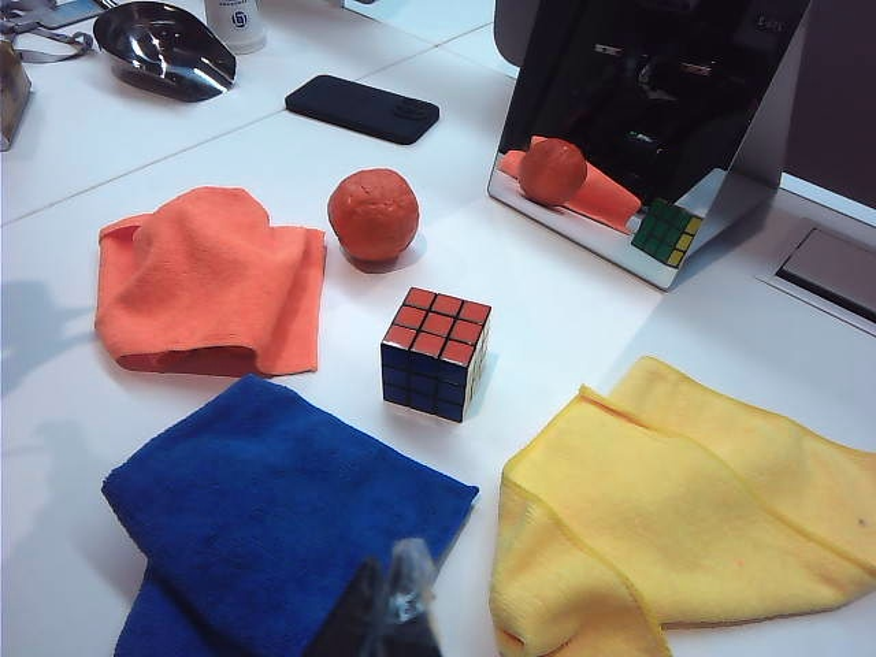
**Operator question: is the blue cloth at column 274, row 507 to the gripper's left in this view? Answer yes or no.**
yes

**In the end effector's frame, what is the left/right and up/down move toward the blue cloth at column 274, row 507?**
0.087 m left; 0.178 m down

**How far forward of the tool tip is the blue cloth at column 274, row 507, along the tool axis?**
0.172 m

